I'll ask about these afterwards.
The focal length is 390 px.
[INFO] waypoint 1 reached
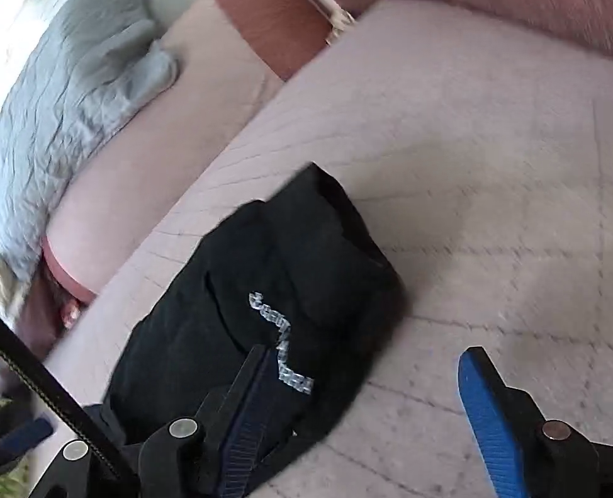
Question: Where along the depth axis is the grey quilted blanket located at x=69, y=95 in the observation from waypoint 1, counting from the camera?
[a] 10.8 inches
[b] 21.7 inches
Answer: b

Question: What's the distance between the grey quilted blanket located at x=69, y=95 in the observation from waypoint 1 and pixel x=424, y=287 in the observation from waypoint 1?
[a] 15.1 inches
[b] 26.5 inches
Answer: b

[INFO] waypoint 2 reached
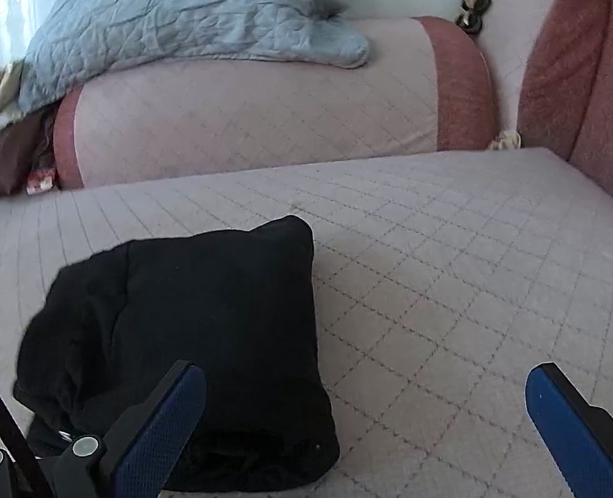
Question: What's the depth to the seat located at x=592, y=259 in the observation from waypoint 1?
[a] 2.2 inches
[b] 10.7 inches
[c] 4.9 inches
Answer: c

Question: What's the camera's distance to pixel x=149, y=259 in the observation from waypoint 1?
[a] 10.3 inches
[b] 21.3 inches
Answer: b

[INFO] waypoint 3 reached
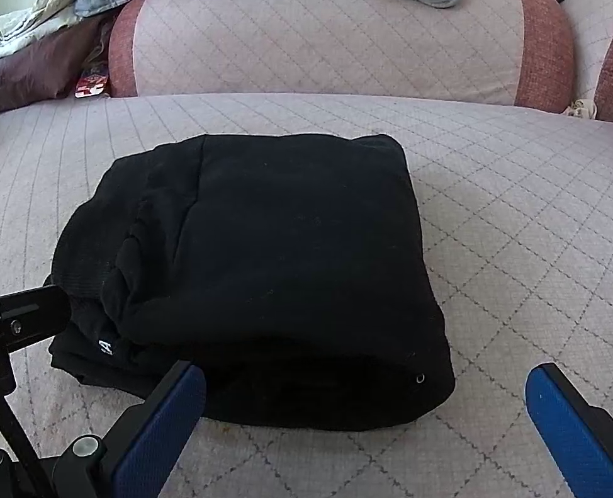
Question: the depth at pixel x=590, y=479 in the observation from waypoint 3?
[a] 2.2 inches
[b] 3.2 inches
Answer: a

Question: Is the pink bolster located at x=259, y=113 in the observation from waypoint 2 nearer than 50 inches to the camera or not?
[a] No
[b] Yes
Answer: b

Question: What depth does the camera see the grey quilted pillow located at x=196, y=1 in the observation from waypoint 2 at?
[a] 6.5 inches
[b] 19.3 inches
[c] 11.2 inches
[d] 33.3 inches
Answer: b

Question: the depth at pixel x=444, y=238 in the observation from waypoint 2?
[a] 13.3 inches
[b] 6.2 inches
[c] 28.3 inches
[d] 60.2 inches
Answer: a

